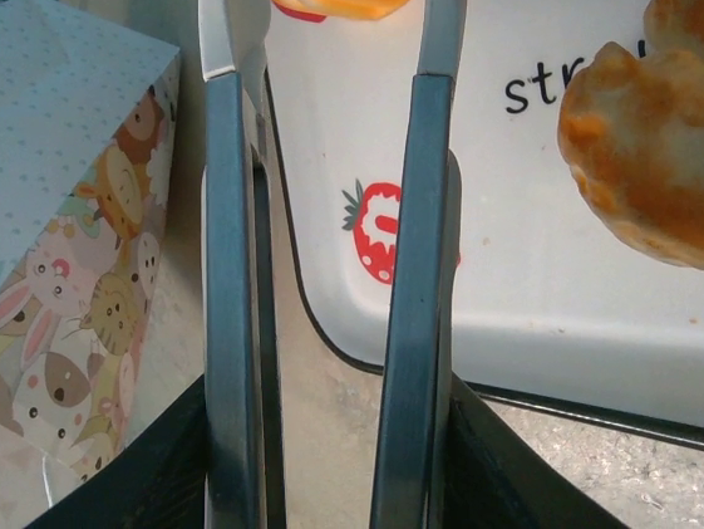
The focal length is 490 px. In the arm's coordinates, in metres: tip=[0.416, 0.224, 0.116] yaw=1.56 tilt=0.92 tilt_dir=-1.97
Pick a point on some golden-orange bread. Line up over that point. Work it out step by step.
Golden-orange bread: at (639, 133)
Going straight down, the gripper lands at: (327, 392)
Gap right in the image ≈ 0.029 m
Gap up in the image ≈ 0.049 m
Image right, in the arm's axes = (cos(yaw), sin(yaw)) = (cos(1.56), sin(1.56)) = (0.011, 1.000)
Image up, in the arm's axes = (-sin(yaw), cos(yaw)) = (-1.000, 0.011)
Move = gap right × image right + gap up × image up = 0.029 × (0.011, 1.000) + 0.049 × (-1.000, 0.011) = (-0.049, 0.030) m
New position = tip + move = (0.416, 0.224) + (-0.049, 0.030) = (0.367, 0.254) m
Length of the move = √((-0.049)² + 0.030²) = 0.057 m
Already lined up (within 0.02 m)? 0.057 ≥ 0.02, so no
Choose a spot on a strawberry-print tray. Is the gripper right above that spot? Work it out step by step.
Strawberry-print tray: at (566, 316)
Going straight down, the gripper lands at: (327, 392)
Gap right in the image ≈ -0.001 m
Gap up in the image ≈ -0.010 m (as if seen from straight overhead; perspective puts the point's pixel above the landing spot)
Image right, in the arm's axes = (cos(yaw), sin(yaw)) = (cos(1.56), sin(1.56)) = (0.011, 1.000)
Image up, in the arm's axes = (-sin(yaw), cos(yaw)) = (-1.000, 0.011)
Move = gap right × image right + gap up × image up = -0.001 × (0.011, 1.000) + (-0.010) × (-1.000, 0.011) = (0.010, -0.001) m
New position = tip + move = (0.416, 0.224) + (0.010, -0.001) = (0.426, 0.223) m
Length of the move = √(0.010² + (-0.001)²) = 0.010 m
Lined up (within 0.02 m)? 0.010 < 0.02, so yes
